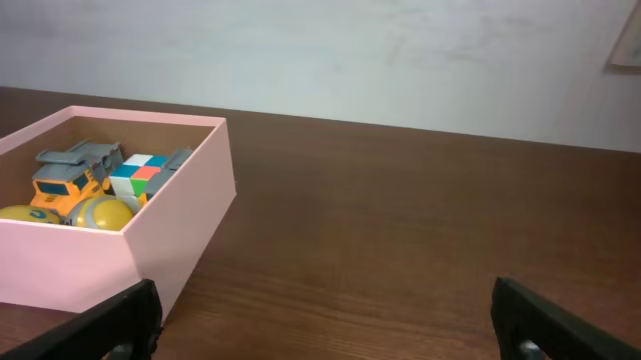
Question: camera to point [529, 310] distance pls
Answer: 7.6 cm

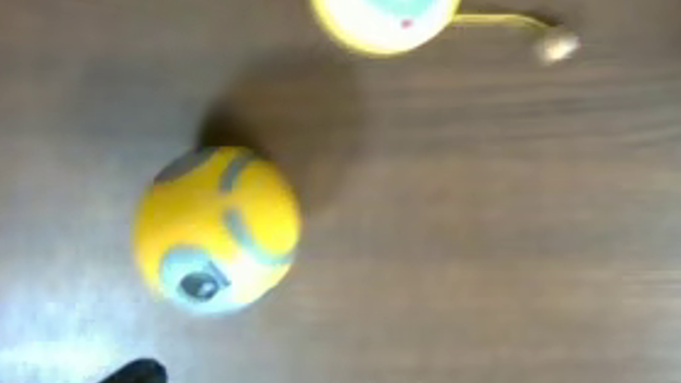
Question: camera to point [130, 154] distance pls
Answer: 32.7 cm

